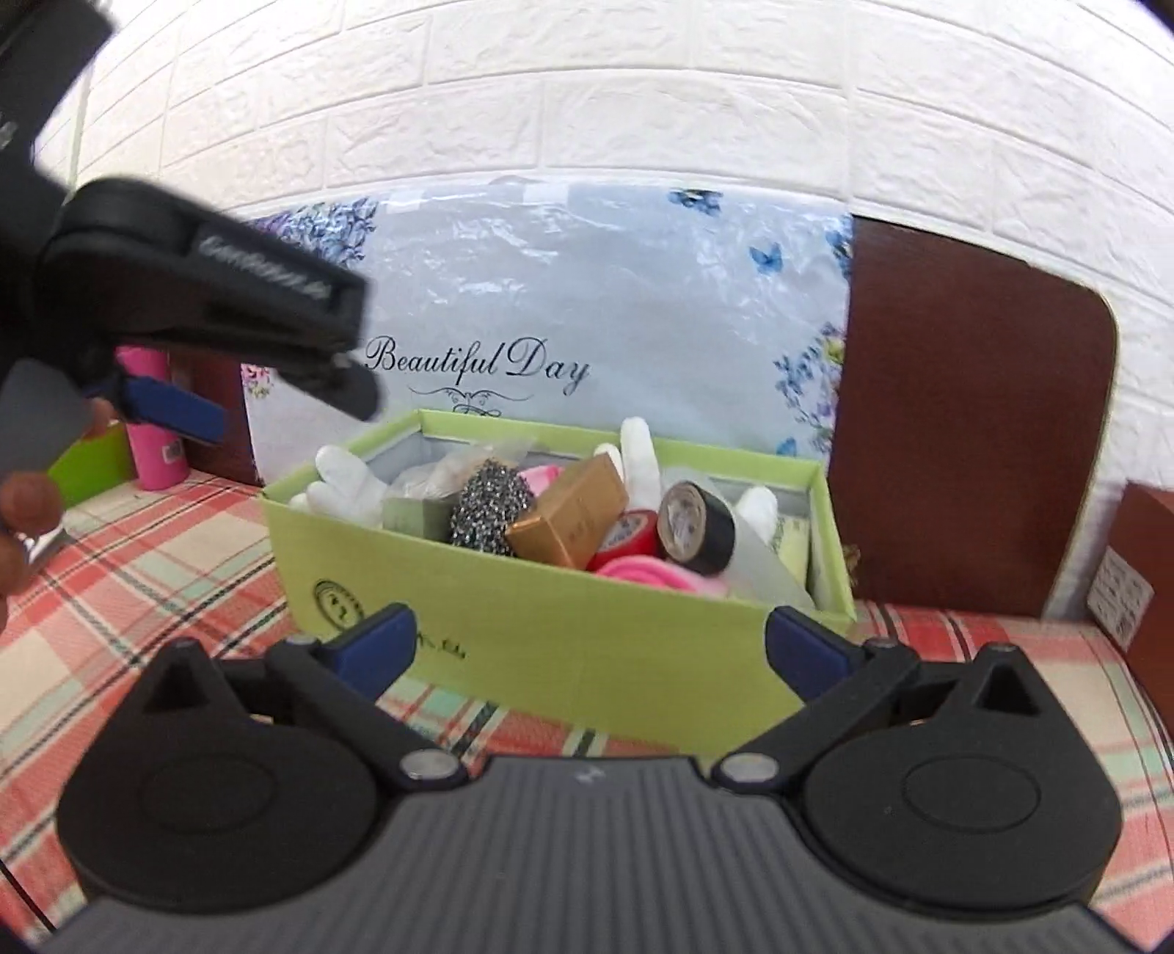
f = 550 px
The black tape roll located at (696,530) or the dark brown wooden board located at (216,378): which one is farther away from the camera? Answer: dark brown wooden board
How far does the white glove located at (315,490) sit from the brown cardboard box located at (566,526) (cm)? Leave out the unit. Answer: 11.7
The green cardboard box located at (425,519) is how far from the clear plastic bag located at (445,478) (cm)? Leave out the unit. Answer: 5.2
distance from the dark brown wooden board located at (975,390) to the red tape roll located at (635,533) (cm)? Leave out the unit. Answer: 23.0
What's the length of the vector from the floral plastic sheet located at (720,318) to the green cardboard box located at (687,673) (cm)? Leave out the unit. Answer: 20.2
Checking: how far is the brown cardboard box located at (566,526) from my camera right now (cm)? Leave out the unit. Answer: 23.3
